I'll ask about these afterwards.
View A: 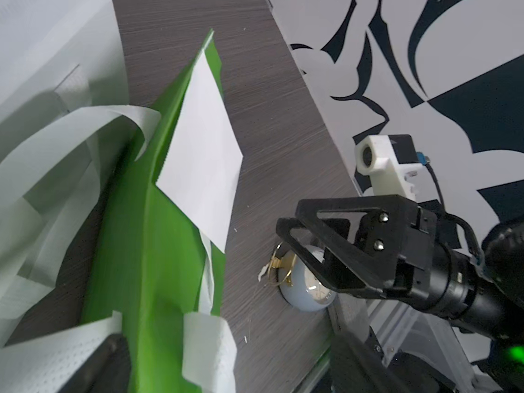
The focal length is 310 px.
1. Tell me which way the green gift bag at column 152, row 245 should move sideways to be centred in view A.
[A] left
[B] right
[B]
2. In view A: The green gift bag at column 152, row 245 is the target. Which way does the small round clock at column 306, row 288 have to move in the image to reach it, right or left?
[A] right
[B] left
[B]
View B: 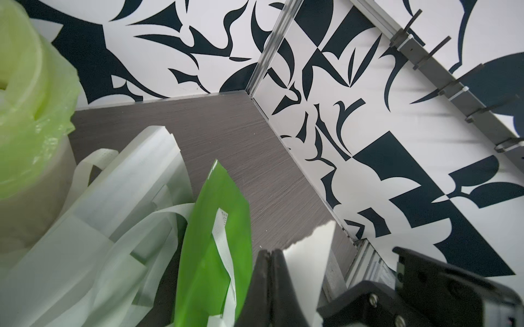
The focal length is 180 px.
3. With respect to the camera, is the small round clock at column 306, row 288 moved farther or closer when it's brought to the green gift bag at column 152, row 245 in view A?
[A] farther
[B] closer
[B]
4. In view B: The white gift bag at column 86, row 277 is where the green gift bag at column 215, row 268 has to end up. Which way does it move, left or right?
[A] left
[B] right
[A]
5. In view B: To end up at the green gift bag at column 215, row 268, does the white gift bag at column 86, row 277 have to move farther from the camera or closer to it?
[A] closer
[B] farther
[B]
